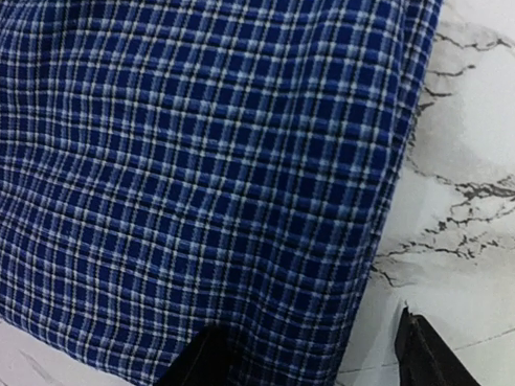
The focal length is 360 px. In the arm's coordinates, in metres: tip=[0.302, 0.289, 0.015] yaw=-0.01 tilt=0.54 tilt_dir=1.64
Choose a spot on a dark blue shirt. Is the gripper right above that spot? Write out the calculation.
Dark blue shirt: at (205, 122)
Going straight down, the gripper lands at: (304, 344)
Offset right in the picture ~ -0.028 m
Offset up in the picture ~ 0.063 m
Picture right, in the arm's axes = (cos(yaw), sin(yaw)) = (cos(-0.01), sin(-0.01)) = (1.000, -0.010)
Picture up, in the arm's axes = (-sin(yaw), cos(yaw)) = (0.010, 1.000)
Move = offset right * picture right + offset up * picture up = -0.028 * (1.000, -0.010) + 0.063 * (0.010, 1.000) = (-0.027, 0.063) m
Goal = tip + move = (0.302, 0.289) + (-0.027, 0.063) = (0.275, 0.352) m
Length of the move = sqrt((-0.027)**2 + 0.063**2) = 0.069 m
Lined up (within 0.02 m)? 0.069 >= 0.02, so no
